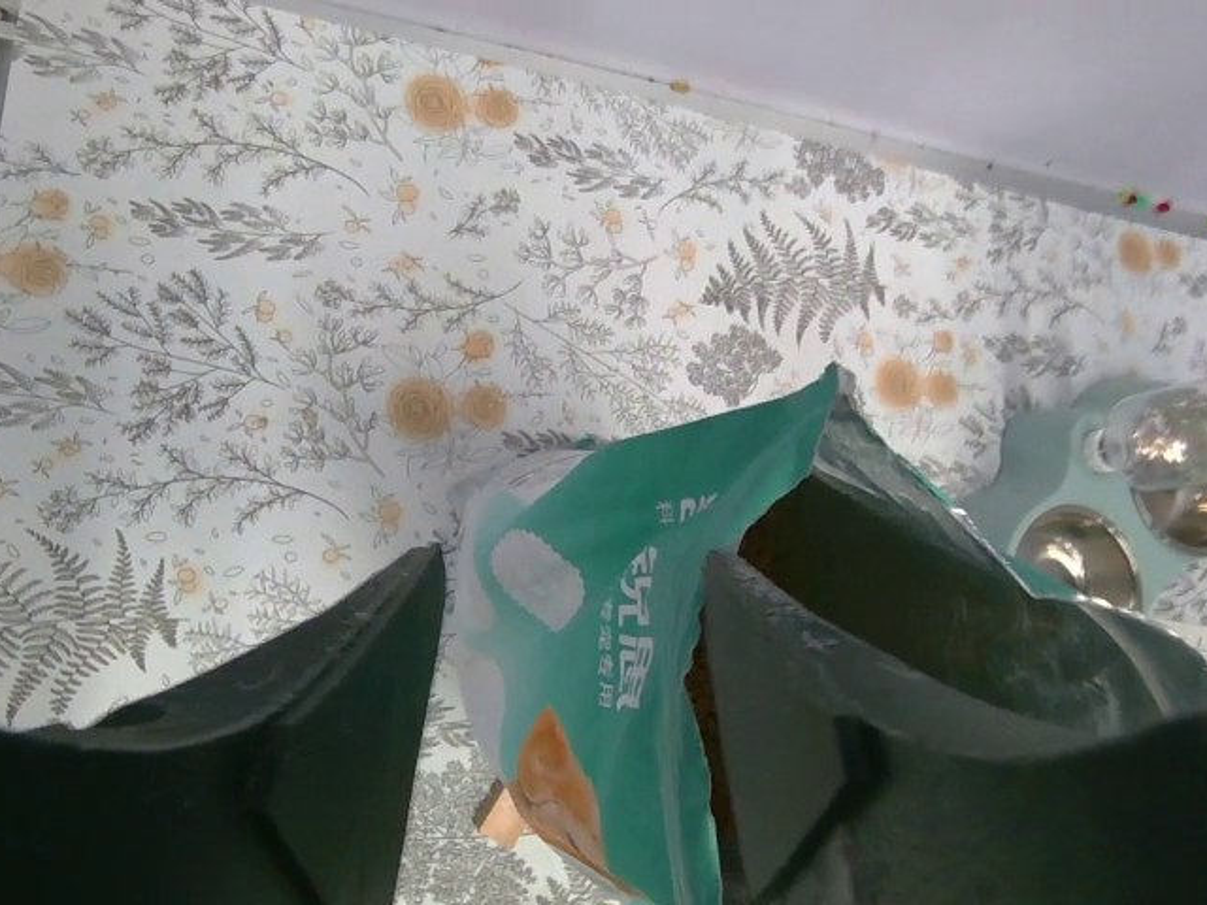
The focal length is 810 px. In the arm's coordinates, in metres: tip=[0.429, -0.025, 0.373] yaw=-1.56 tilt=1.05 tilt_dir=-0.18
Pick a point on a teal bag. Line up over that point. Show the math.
Teal bag: pixel (604, 645)
Going straight down, the gripper lands at: (392, 578)
Gap right in the picture ≈ 0.020 m
Gap up in the picture ≈ -0.018 m
Picture right, in the arm's axes = (cos(yaw), sin(yaw)) = (cos(-1.56), sin(-1.56)) = (0.011, -1.000)
Picture up, in the arm's axes = (-sin(yaw), cos(yaw)) = (1.000, 0.011)
Move = gap right * picture right + gap up * picture up = 0.020 * (0.011, -1.000) + (-0.018) * (1.000, 0.011) = (-0.018, -0.020) m
Target = tip + move = (0.429, -0.025) + (-0.018, -0.020) = (0.411, -0.045) m
Distance to move = sqrt((-0.018)^2 + (-0.020)^2) = 0.027 m
Lined up before moving (within 0.02 m)? 0.027 >= 0.02, so no
